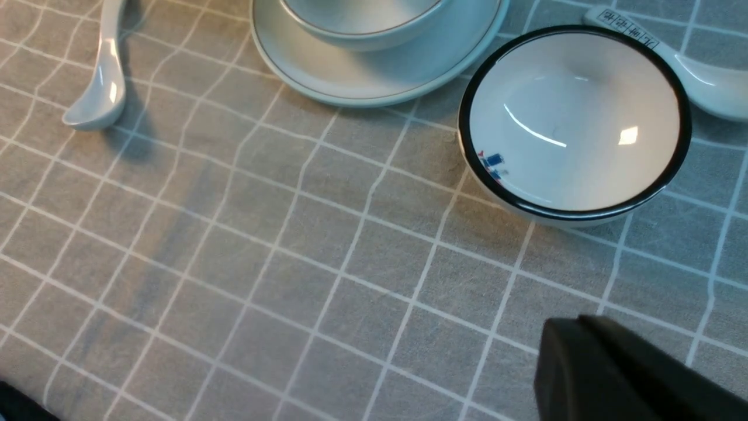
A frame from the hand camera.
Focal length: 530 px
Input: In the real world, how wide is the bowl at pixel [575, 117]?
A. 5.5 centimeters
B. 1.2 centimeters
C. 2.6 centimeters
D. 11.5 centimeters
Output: D
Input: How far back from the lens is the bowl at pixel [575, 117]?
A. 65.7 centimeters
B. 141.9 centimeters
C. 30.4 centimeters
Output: C
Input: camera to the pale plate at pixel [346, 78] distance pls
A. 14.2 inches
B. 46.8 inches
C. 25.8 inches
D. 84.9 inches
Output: A
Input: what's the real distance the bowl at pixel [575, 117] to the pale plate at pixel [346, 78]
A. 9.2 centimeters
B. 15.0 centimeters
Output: B
